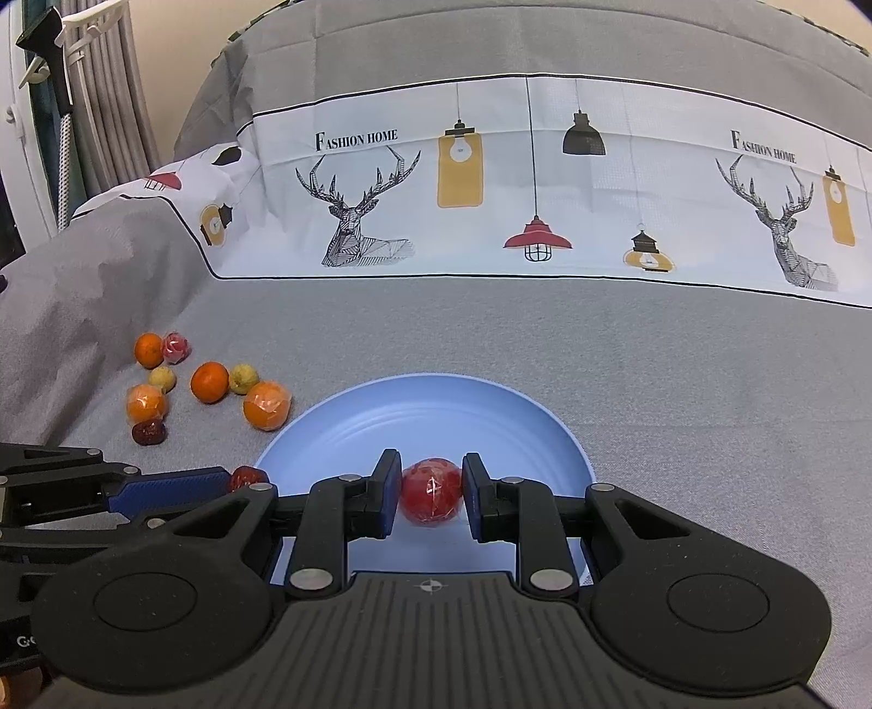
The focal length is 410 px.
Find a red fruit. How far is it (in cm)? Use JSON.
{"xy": [431, 493], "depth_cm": 15.0}
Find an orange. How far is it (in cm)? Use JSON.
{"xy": [210, 382], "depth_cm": 31.1}
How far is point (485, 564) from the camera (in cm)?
19.4
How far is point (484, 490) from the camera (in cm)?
10.8
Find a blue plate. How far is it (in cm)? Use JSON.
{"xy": [449, 417], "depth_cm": 27.3}
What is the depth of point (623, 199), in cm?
45.1
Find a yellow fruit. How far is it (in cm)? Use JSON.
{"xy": [243, 375], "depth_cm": 32.0}
